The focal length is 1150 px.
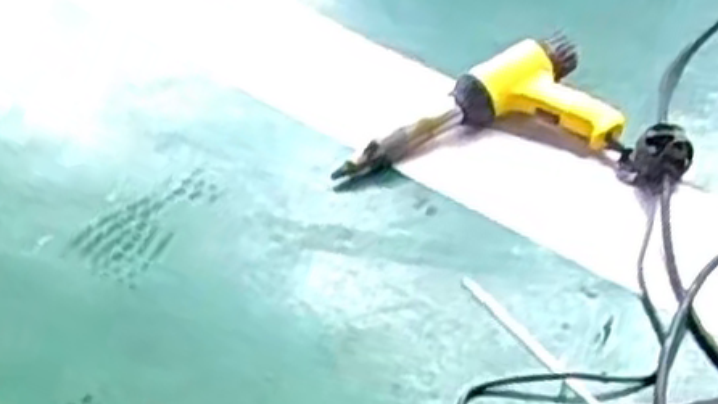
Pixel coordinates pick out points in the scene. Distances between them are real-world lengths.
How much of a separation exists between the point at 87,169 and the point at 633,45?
682 millimetres

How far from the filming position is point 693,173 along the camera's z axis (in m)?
1.118

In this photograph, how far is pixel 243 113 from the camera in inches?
51.11

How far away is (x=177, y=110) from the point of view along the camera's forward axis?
1299 mm

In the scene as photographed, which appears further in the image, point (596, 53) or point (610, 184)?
point (596, 53)

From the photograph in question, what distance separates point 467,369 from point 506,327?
0.061 m

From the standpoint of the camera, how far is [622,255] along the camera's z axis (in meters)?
1.160

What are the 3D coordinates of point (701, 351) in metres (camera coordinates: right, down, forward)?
(0.284, 0.124, 0.934)

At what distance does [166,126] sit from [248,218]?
19.3cm

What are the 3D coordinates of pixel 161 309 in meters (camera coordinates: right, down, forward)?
(-0.180, 0.099, 1.071)

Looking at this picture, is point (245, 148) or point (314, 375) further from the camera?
point (245, 148)

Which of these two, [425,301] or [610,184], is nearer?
[425,301]

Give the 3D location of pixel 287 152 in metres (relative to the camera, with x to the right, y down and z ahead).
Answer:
(-0.075, -0.052, 1.230)

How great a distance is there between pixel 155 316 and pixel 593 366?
398 millimetres

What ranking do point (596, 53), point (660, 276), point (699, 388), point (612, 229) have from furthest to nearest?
1. point (596, 53)
2. point (612, 229)
3. point (660, 276)
4. point (699, 388)

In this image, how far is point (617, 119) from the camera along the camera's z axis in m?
1.192

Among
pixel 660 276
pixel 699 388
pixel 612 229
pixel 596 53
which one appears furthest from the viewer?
pixel 596 53

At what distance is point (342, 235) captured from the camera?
1.117 metres

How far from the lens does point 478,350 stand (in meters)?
0.980

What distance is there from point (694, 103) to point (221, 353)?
57.5cm

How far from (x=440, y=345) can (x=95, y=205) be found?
0.408m

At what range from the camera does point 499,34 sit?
1.596 m

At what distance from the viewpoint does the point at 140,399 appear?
981 mm
